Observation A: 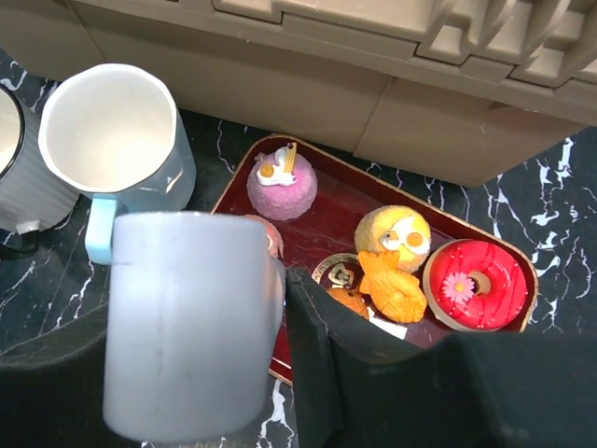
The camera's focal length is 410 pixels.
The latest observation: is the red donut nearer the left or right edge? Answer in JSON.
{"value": "right"}

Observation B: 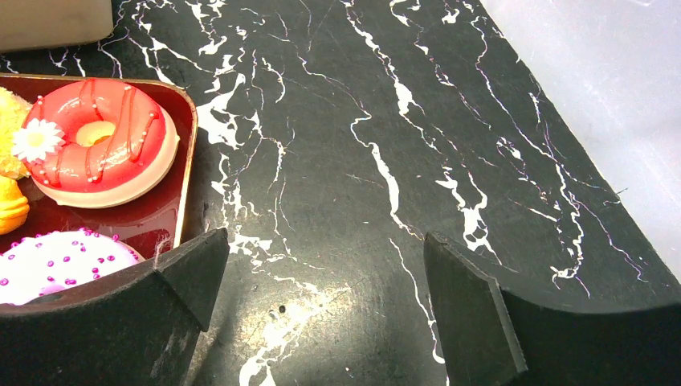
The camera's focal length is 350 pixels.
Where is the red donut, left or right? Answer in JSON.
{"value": "left"}

